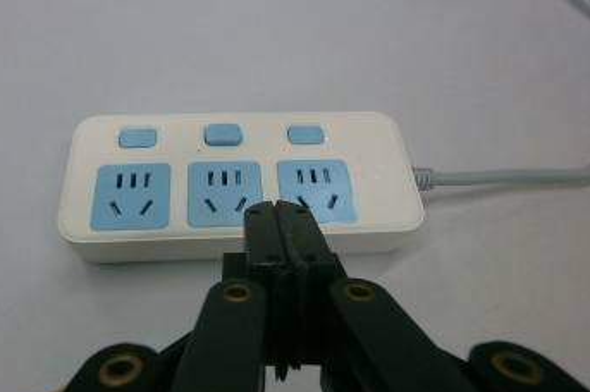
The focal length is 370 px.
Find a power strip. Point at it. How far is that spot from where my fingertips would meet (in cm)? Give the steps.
Where the fingertips would meet: at (278, 227), depth ≈ 11.2 cm
Power strip: at (169, 172), depth ≈ 17.5 cm
Ahead = object depth − fingertip depth = 17.5 − 11.2 = 6.3 cm
Right of the fingertips ≈ -4.5 cm
Down from the fingertips ≈ -2.2 cm
Straight-line distance = √(ahead² + right² + down²) = √(6.3² + (-4.5)² + (-2.2)²) = 8.0 cm
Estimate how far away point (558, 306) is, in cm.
18.4
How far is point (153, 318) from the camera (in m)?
0.171
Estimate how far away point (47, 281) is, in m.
0.178
